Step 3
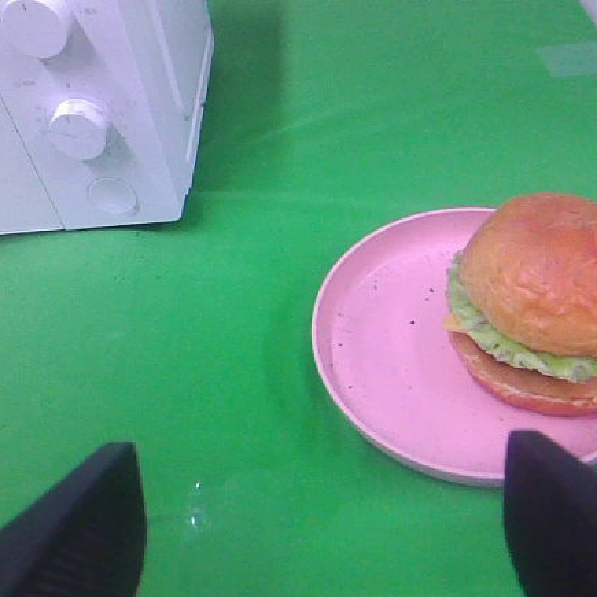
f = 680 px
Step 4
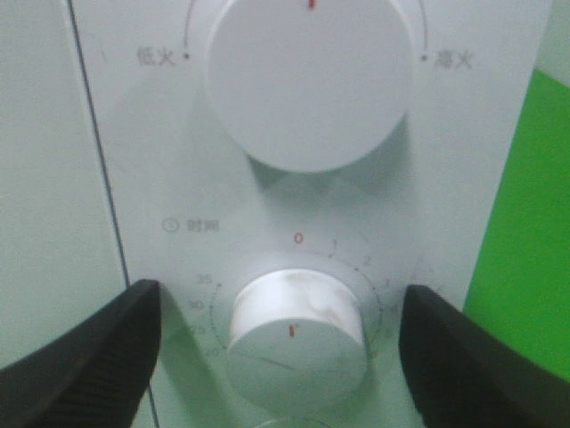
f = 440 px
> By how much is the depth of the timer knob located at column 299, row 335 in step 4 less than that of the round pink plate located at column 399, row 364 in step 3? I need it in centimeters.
31.7cm
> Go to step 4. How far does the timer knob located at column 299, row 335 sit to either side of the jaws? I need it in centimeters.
Right 0.3cm
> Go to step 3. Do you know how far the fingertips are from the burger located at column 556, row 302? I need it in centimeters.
~24.6cm
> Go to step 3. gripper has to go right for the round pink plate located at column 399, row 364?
Yes
